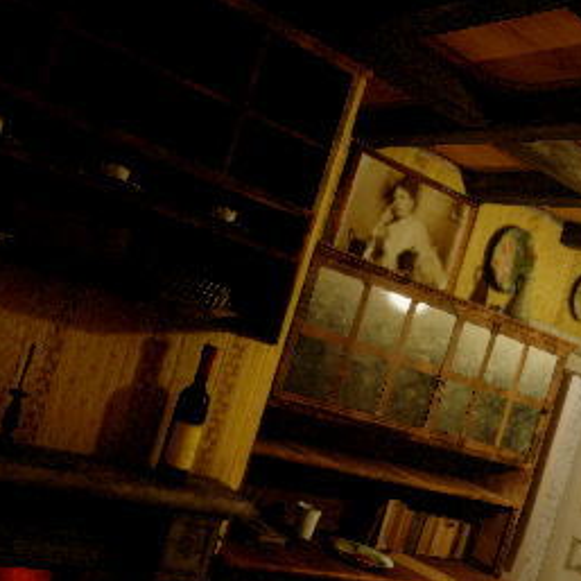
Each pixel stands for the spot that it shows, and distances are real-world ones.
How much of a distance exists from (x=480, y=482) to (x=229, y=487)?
6.44 ft

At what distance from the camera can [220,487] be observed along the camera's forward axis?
2.56 m

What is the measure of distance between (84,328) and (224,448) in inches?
28.9

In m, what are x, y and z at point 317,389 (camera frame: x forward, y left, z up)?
(3.01, -0.08, -0.40)

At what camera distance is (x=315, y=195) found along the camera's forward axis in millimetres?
2368

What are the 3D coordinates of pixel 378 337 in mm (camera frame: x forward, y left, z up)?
(3151, -338, -195)

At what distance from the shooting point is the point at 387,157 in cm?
370

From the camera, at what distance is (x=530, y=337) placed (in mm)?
3789

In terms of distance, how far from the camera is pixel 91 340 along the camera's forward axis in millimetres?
2275

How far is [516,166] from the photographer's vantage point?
12.4ft

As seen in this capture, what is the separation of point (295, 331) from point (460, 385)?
102 cm

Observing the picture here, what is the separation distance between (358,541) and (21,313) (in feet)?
7.22

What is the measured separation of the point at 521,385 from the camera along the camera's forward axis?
12.5 feet

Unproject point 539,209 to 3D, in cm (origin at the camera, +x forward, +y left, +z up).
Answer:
(445, -136, 47)

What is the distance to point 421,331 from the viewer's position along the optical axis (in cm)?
327

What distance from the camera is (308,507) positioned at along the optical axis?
343 cm
